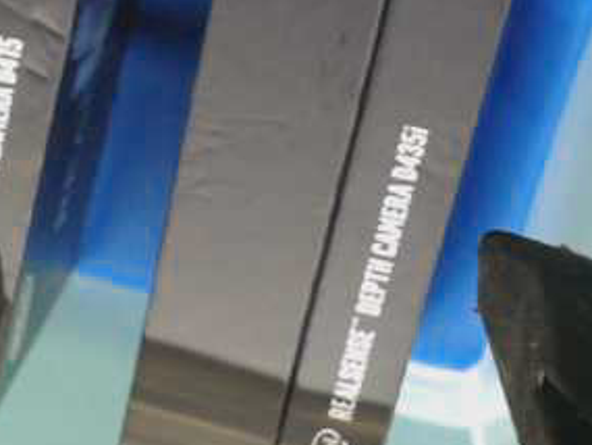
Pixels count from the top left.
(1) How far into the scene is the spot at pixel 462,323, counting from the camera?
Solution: ~34.5cm
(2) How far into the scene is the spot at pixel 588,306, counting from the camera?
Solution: ~12.5cm
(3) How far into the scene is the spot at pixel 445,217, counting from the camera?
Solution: ~25.2cm
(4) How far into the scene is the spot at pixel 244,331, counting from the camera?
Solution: ~26.1cm
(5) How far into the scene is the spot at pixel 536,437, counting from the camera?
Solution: ~14.3cm
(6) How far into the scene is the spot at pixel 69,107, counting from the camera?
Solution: ~27.1cm
